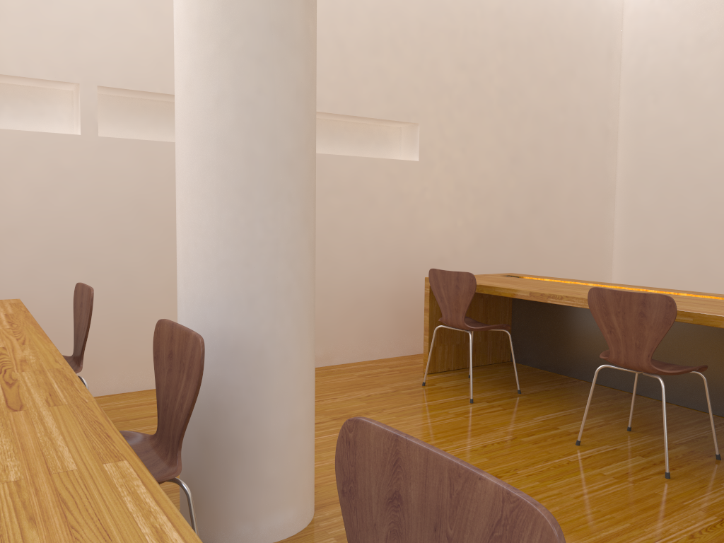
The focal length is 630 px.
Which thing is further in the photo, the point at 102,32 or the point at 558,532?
the point at 102,32

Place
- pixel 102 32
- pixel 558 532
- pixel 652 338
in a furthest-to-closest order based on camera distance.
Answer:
pixel 102 32 → pixel 652 338 → pixel 558 532

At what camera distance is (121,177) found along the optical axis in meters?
3.35

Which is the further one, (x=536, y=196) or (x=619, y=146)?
(x=619, y=146)

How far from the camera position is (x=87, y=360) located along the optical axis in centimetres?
333

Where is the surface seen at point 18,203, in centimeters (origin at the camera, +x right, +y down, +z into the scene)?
(-170, -33, 310)

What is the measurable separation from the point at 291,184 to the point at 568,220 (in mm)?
4009

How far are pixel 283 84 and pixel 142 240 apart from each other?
197 cm

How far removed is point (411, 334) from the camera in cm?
450

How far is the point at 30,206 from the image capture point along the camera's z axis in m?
3.13

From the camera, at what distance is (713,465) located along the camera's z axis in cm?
249

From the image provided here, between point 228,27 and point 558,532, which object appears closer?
point 558,532

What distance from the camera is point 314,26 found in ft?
6.21

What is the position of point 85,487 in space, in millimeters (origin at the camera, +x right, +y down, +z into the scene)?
(-359, 281, 816)

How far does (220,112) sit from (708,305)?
218cm

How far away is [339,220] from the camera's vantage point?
4105 mm

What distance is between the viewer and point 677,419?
3.08 m

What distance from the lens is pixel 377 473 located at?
800 millimetres

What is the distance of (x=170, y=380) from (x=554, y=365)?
9.81ft

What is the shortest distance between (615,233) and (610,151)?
2.40ft

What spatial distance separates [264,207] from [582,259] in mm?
4284

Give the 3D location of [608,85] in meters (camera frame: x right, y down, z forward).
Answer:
(2.15, -1.63, 5.47)

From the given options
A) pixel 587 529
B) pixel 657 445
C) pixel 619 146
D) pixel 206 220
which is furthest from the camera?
pixel 619 146
